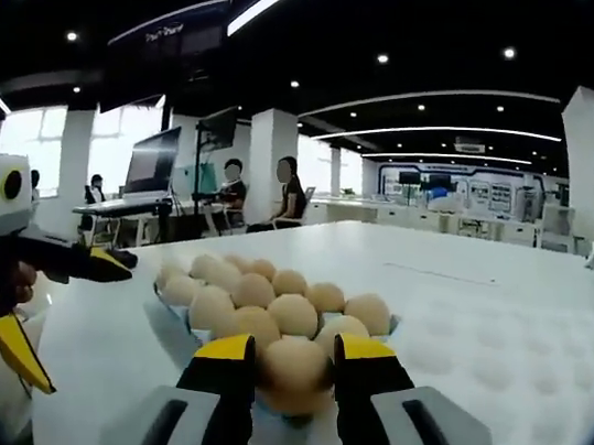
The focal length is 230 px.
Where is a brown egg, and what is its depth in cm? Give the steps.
Pixel: (252, 290)
Opposite edges: (234, 288), (274, 291)
Apparent size = sqrt((274 - 234)^2 + (291 - 288)^2) = 40 px
Real size ≈ 3.6 cm
Depth = focal length * real size / apparent size = 230 * 3.6 / 40 = 20.7 cm
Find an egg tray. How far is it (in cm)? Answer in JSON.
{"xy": [204, 336], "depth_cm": 14.5}
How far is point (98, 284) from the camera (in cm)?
26.4
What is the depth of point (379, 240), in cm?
69.7
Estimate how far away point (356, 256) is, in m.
0.519
